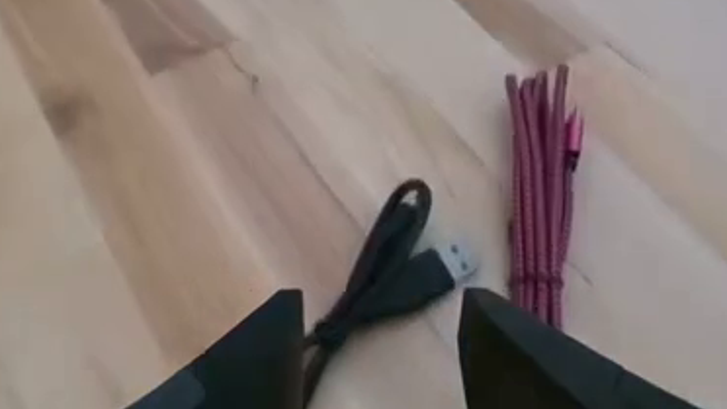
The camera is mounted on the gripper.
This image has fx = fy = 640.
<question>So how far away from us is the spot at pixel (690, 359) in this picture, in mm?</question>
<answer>197 millimetres</answer>
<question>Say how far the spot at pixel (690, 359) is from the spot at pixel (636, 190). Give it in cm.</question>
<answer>6.0 centimetres</answer>
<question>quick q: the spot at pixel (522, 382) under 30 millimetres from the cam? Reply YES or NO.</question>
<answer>NO</answer>
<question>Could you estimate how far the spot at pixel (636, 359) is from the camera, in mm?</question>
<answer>197 millimetres</answer>
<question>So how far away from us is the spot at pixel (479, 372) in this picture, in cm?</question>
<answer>9.3 centimetres</answer>
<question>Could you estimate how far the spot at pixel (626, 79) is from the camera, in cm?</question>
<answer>25.6 centimetres</answer>
